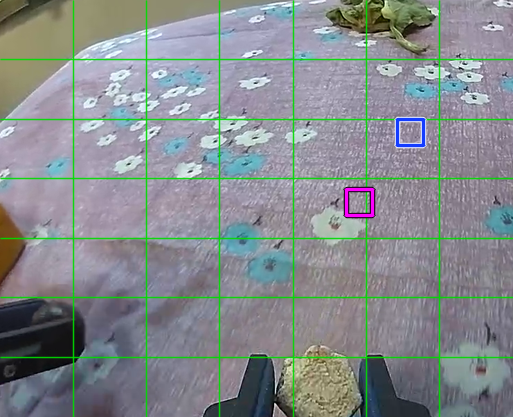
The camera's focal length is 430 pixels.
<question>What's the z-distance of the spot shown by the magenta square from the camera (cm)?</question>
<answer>22.0</answer>
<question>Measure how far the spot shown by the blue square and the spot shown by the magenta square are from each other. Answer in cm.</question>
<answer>7.2</answer>
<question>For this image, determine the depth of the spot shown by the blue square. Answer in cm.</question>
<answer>25.6</answer>
